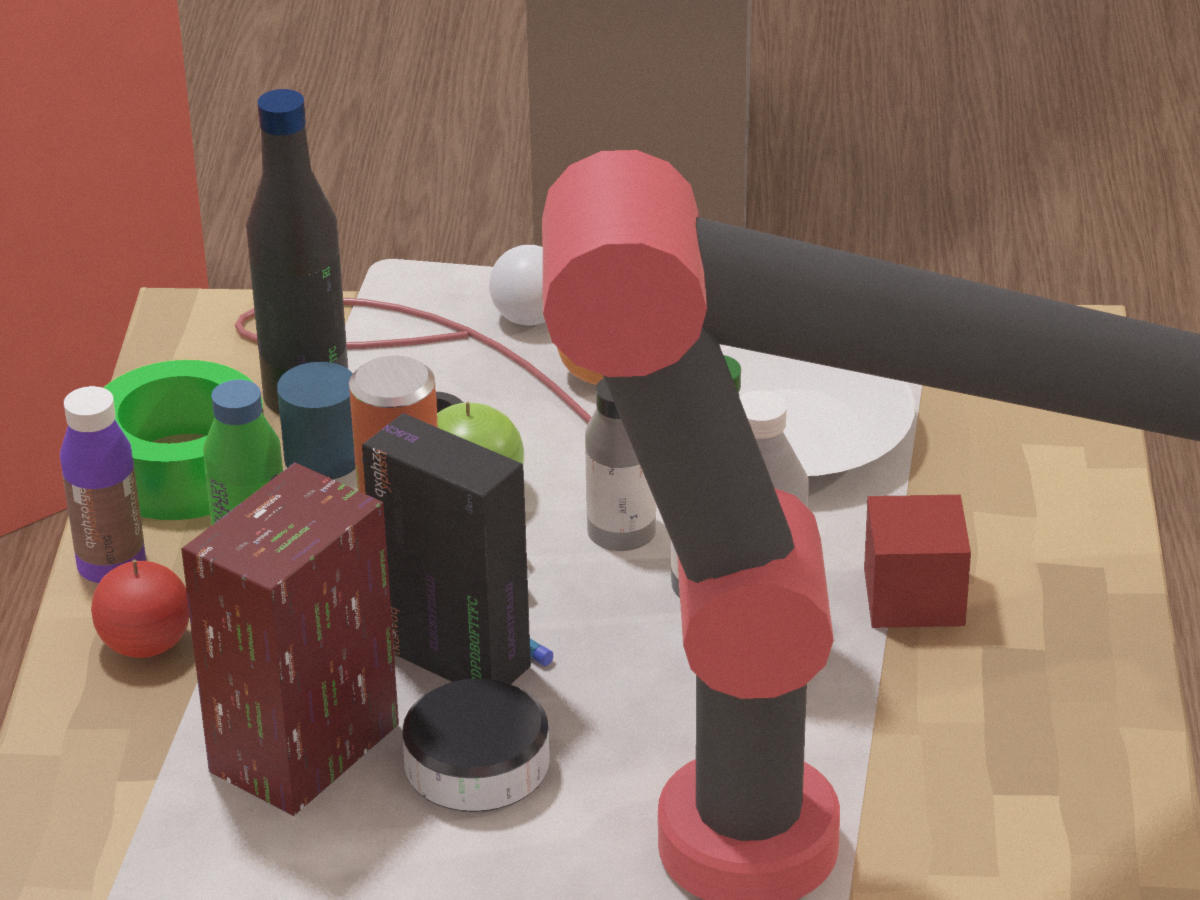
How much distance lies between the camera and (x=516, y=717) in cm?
176.5

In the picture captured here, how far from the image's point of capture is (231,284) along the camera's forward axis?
12.029 feet

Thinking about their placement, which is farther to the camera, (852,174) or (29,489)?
(852,174)

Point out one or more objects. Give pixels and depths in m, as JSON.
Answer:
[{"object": "can", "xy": [476, 745], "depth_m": 1.746}, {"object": "bottle", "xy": [292, 251], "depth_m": 1.984}]

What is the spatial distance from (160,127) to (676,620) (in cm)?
141.9

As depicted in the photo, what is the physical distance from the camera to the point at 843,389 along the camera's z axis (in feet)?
6.79

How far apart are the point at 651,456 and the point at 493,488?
0.760 ft

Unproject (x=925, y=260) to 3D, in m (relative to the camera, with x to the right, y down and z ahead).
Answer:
(0.395, -0.230, 3.687)

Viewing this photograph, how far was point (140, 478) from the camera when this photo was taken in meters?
1.96

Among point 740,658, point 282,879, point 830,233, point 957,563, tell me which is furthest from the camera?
point 830,233

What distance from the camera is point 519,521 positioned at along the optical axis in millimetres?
1780

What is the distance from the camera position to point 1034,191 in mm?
3810

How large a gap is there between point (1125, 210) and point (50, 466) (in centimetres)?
137.9

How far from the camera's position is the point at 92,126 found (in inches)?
121.52

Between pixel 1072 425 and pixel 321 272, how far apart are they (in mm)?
514

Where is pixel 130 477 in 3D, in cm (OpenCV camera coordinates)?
(-29.3, 1.7, 189.4)

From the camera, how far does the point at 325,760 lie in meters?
1.76

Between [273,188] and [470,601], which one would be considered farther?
[273,188]
